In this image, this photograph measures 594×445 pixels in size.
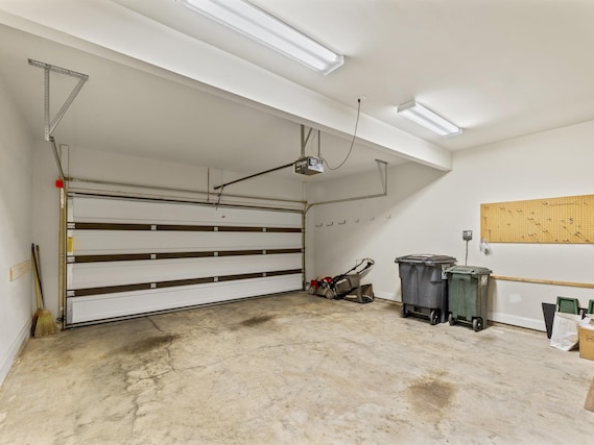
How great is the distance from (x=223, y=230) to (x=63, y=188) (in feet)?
8.79

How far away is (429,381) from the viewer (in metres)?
2.55

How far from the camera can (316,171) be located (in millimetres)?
3481

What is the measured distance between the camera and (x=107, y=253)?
177 inches

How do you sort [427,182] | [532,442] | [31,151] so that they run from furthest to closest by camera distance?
[427,182] > [31,151] > [532,442]

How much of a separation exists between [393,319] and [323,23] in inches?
162

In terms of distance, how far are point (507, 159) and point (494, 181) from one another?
35cm

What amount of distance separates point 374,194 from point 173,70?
4913 mm

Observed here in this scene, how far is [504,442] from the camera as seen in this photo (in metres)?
1.81

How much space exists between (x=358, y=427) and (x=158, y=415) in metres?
1.42

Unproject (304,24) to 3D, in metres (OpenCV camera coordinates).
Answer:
(0.05, -1.38, 1.99)

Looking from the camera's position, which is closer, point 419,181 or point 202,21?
point 202,21

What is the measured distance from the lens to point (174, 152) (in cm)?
465

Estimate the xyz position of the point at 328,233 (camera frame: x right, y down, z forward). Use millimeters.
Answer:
(776, 286, 7166)

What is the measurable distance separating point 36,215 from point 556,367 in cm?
656

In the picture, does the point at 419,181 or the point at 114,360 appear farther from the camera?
the point at 419,181

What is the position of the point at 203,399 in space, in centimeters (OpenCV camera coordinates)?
(-75, 141, 225)

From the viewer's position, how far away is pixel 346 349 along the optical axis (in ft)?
10.8

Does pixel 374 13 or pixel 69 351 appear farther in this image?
pixel 69 351

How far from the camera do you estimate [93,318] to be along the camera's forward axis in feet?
14.2

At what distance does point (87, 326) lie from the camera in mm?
4162

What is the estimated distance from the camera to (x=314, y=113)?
2.92 metres

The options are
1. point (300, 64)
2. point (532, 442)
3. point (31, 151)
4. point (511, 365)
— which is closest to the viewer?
point (532, 442)
